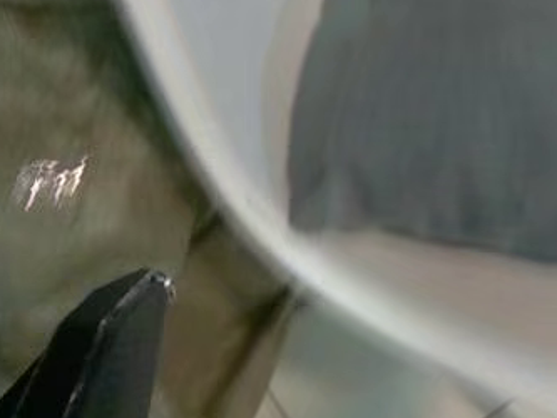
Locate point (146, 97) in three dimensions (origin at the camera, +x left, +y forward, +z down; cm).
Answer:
(4.9, 25.9, -4.1)

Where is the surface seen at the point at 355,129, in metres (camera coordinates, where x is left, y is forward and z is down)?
(-0.038, 0.334, -0.039)

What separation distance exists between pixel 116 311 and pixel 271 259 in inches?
8.29

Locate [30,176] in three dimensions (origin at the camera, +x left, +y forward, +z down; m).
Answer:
(0.088, 0.251, -0.011)

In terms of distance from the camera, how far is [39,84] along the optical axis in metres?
0.25

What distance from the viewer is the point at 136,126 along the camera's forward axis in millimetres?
260

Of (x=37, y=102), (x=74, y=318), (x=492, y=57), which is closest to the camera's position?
(x=74, y=318)

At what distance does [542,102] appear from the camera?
312 millimetres

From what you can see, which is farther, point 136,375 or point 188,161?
point 188,161

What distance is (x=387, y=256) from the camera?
1.126 ft

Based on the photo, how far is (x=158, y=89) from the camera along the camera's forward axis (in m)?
0.26

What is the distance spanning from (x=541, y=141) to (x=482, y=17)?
0.223 ft

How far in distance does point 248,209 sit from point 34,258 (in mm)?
89

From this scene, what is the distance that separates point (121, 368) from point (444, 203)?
24.9cm

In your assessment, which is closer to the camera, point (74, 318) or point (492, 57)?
point (74, 318)

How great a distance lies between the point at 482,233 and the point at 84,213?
0.19 metres

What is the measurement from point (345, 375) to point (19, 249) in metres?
0.60

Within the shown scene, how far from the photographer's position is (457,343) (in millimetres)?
280

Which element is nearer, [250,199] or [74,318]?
[74,318]

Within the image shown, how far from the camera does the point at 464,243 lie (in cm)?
32.8

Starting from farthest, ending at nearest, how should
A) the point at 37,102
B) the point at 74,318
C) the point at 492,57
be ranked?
the point at 492,57 > the point at 37,102 > the point at 74,318

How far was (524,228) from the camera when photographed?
0.33 m

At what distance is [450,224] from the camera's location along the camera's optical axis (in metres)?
0.32
